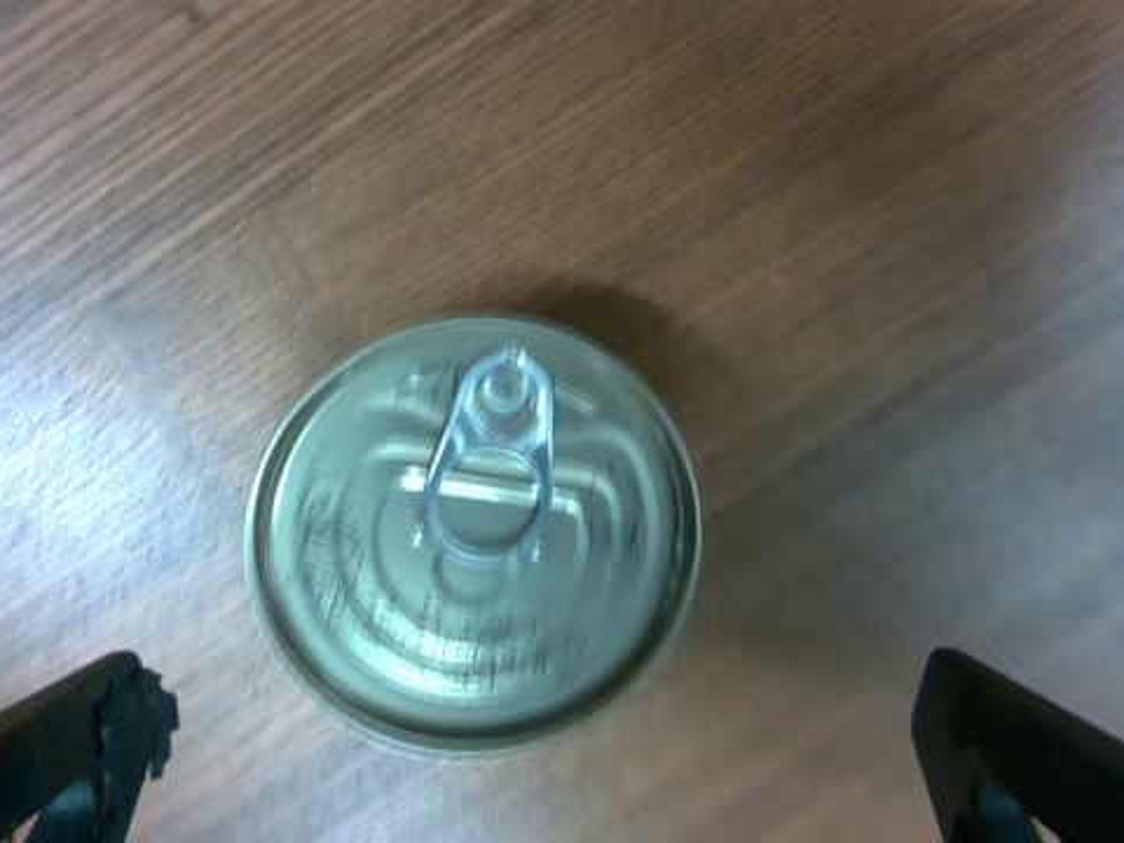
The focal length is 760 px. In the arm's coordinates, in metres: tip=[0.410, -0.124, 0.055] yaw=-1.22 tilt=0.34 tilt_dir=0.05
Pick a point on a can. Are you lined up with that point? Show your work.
Can: at (476, 516)
Going straight down, the gripper lands at: (510, 594)
Offset right in the picture ≈ -0.006 m
Offset up in the picture ≈ 0.014 m
Picture right, in the arm's axes = (cos(yaw), sin(yaw)) = (cos(-1.22), sin(-1.22)) = (0.344, -0.939)
Picture up, in the arm's axes = (-sin(yaw), cos(yaw)) = (0.939, 0.344)
Move = offset right × picture right + offset up × picture up = -0.006 × (0.344, -0.939) + 0.014 × (0.939, 0.344) = (0.011, 0.010) m
Goal = tip + move = (0.410, -0.124) + (0.011, 0.010) = (0.421, -0.114) m
Distance to move = √(0.011² + 0.010²) = 0.015 m
Lined up (within 0.02 m)? 0.015 < 0.02, so yes
